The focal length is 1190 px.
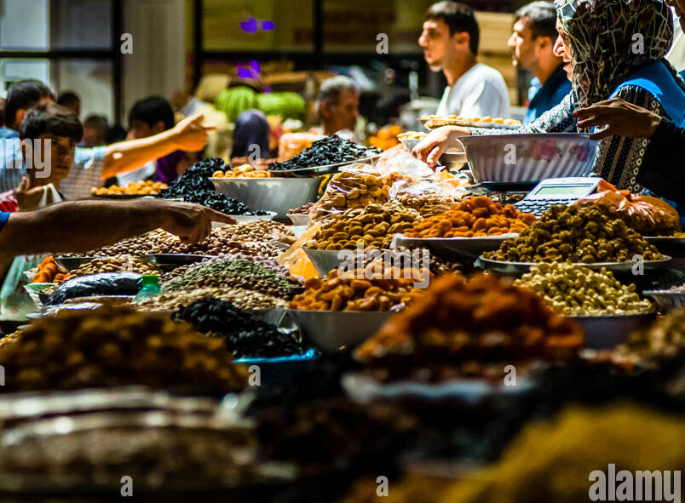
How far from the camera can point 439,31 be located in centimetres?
611

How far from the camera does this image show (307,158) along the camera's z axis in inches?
172

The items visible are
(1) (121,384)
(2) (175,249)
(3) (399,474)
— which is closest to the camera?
(3) (399,474)

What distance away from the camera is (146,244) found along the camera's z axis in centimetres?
372

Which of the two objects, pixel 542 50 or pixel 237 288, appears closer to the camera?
pixel 237 288

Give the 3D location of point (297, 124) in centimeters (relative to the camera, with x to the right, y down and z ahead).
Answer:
(-37, -104, 991)

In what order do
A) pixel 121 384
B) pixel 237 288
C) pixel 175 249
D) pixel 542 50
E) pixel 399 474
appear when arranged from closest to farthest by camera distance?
pixel 399 474
pixel 121 384
pixel 237 288
pixel 175 249
pixel 542 50

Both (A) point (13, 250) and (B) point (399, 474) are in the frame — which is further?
(A) point (13, 250)

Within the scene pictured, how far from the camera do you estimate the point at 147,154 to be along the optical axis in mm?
5584

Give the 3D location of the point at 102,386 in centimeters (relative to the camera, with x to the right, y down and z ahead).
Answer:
(-28, 16, 141)

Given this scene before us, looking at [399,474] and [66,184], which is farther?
[66,184]

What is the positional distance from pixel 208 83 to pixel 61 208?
8.90 meters

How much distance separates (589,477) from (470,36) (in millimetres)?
5353

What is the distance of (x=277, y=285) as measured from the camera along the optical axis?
8.48 ft

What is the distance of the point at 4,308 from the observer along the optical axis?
4502 mm

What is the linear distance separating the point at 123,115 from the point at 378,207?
32.9 ft

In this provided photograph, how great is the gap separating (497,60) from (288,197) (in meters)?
4.96

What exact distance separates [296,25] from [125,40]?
4929 mm

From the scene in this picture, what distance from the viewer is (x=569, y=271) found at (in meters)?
2.10

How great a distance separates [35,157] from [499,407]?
13.3 feet

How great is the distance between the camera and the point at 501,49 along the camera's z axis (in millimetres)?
8760

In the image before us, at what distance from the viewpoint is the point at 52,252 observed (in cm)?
268

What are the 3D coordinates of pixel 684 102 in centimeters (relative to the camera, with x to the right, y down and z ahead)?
(103, -45, 359)
